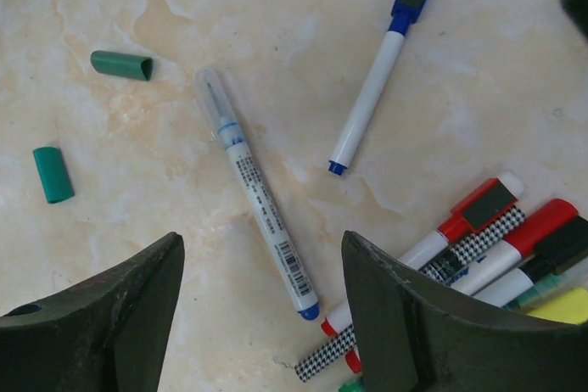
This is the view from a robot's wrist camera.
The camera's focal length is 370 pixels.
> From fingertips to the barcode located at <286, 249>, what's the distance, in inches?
Looks like 1.3in.
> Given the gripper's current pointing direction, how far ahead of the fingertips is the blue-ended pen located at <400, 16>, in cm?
About 8.9cm along the axis.
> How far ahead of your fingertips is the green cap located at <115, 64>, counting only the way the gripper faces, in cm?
About 9.4cm along the axis.
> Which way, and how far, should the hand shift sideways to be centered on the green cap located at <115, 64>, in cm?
7.8cm to the left, approximately.
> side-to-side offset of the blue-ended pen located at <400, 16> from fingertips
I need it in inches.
2.5in to the right, more or less.
